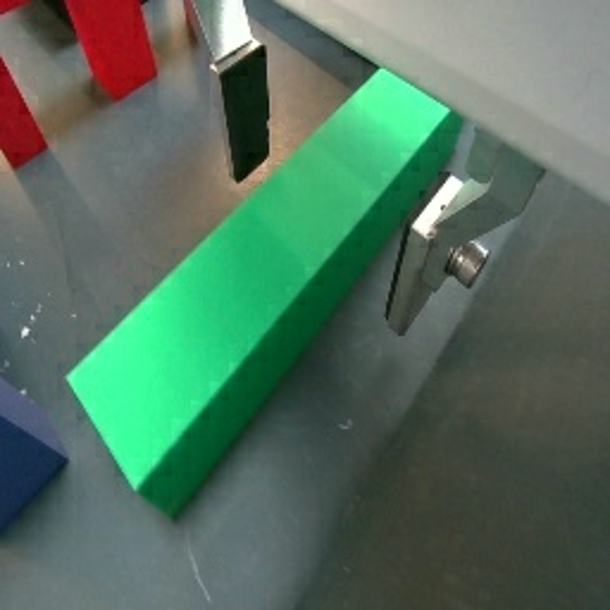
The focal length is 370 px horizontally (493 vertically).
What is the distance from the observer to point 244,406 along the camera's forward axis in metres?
0.130

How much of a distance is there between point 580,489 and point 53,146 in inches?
10.16

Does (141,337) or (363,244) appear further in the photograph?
(363,244)

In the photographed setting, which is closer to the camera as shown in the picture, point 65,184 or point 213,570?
point 213,570

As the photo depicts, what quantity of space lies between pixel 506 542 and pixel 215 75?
150mm

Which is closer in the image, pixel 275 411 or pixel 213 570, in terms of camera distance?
pixel 213 570

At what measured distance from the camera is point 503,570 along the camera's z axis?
0.278 ft

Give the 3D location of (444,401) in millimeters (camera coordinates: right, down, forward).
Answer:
(51, 25, 130)

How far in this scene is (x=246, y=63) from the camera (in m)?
0.149

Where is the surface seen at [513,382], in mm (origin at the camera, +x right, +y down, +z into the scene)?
(68, 18, 117)

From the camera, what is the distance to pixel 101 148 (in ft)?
0.681

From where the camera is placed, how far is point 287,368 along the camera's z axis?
5.83 inches

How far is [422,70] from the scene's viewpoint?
0.227 feet

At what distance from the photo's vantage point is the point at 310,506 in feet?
0.438

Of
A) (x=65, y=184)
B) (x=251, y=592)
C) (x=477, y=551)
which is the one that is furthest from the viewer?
(x=65, y=184)

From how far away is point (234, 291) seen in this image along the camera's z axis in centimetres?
12.7

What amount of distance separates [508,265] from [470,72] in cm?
11.4

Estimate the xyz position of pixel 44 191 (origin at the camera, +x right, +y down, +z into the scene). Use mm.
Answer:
(-134, -45, 194)

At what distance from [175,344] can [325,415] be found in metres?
0.061

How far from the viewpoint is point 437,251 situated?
0.363 ft

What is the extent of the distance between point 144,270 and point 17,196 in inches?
3.25

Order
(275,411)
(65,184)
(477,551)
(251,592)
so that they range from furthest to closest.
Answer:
(65,184) > (275,411) > (251,592) > (477,551)

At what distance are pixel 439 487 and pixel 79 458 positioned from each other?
128 millimetres
